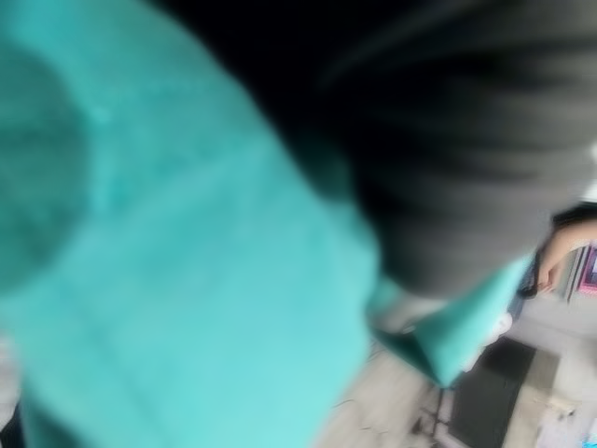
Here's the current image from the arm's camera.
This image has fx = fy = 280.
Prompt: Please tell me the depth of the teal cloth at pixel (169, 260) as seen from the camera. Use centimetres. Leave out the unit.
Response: 5.3

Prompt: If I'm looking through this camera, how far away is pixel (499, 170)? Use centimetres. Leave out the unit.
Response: 6.4

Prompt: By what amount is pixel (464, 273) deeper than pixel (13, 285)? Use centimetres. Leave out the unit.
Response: 4.3

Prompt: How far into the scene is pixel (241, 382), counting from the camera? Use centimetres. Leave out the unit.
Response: 6.4

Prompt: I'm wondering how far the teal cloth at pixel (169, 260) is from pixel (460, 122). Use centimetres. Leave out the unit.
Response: 6.6

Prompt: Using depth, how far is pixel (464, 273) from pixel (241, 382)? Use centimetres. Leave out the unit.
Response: 7.0

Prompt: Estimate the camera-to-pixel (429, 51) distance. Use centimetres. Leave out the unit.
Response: 5.6

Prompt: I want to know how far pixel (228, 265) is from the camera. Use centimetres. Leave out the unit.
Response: 5.9

